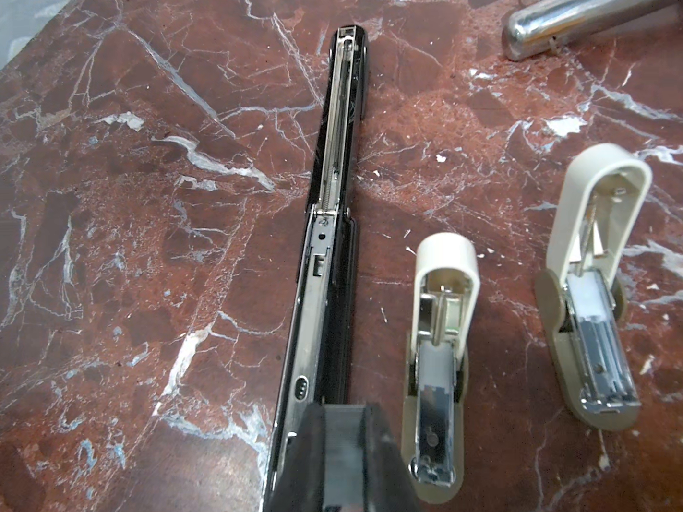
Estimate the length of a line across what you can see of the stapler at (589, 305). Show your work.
True size ≈ 10.9 cm
Edges: (584, 421), (597, 145)
Size in the image = √((597 − 584)² + (421 − 145)²) = 276 px
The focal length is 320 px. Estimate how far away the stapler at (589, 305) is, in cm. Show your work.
Depth = focal length × true size ÷ size in the image = 320 × 10.9 ÷ 276 = 12.6 cm
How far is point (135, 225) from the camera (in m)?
0.24
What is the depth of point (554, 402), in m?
0.15
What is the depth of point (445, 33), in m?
0.25
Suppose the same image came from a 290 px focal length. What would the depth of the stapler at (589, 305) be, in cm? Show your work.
Depth = focal length × true size ÷ size in the image = 290 × 10.9 ÷ 276 = 11.5 cm
